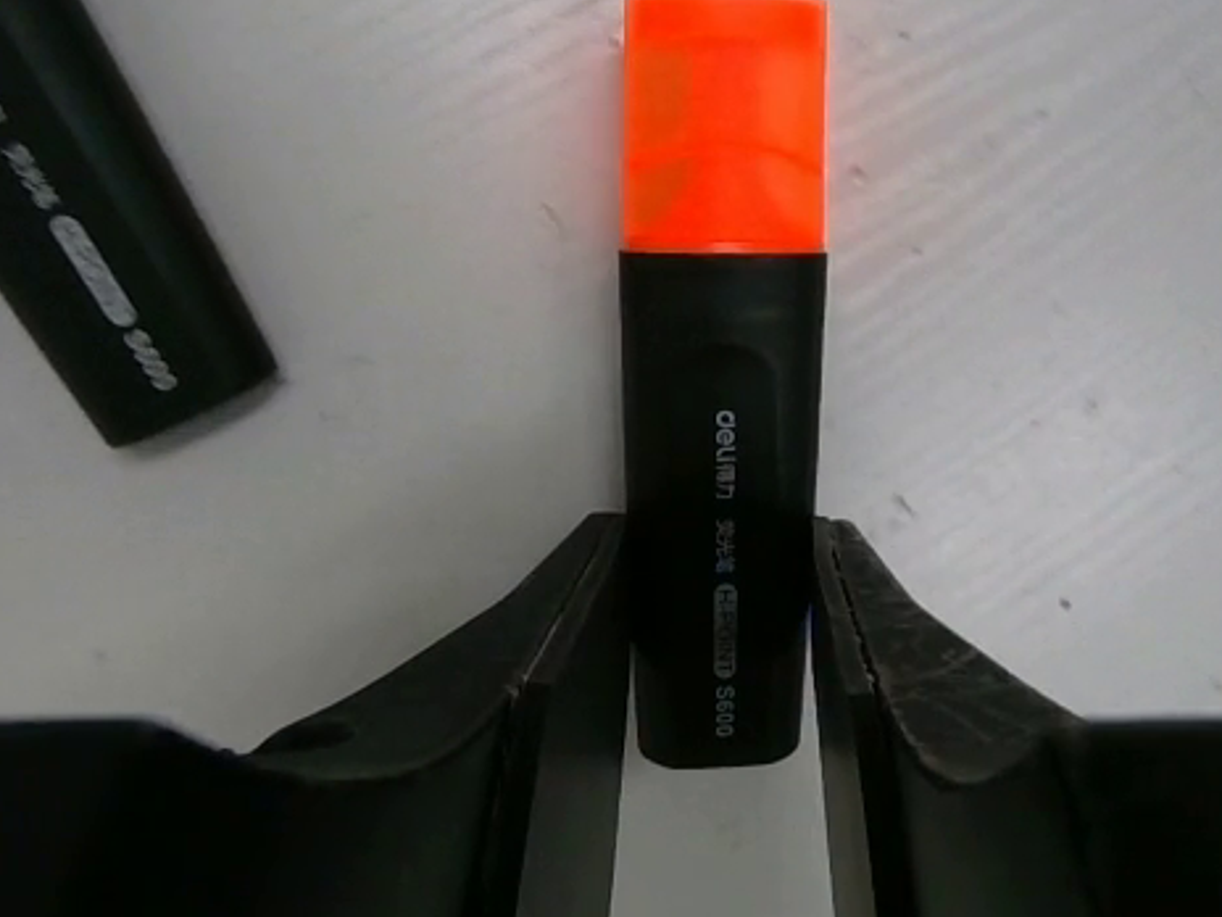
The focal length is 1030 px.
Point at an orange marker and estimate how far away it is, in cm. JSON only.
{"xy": [722, 159], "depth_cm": 12.8}
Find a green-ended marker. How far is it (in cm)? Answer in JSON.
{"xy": [38, 159], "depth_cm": 12.0}
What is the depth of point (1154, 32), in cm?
15.6
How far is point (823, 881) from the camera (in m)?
0.172
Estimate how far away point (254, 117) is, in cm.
13.7
